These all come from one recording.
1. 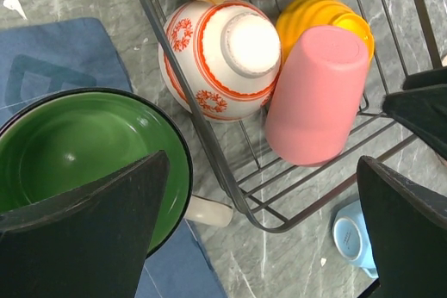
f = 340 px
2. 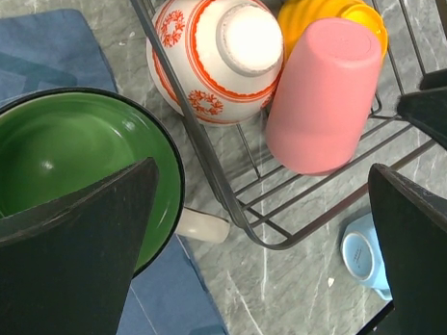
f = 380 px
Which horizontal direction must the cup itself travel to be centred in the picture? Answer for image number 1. left
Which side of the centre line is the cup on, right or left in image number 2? right
